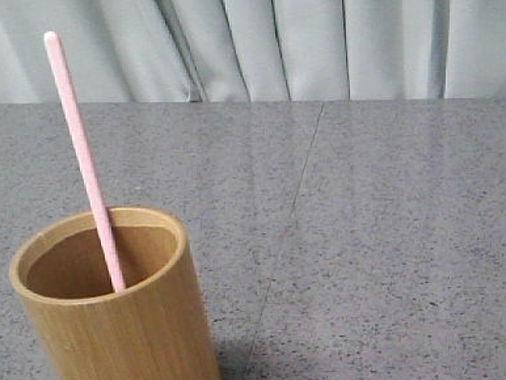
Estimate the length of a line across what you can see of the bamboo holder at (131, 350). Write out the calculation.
Physical size ≈ 7.4 cm
Edges: (60, 375), (203, 307)
Size in pixels = √((203 - 60)² + (375 - 307)²) = 158 px
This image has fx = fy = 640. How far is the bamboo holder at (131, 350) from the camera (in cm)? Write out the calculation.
Depth = focal length × physical size / size in pixels = 640 × 7.4 / 158 = 30.0 cm
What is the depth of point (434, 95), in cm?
74.5
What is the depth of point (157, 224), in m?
0.336
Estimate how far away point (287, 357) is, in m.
0.429
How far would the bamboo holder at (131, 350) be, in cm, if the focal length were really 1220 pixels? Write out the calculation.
Depth = focal length × physical size / size in pixels = 1220 × 7.4 / 158 = 57.1 cm
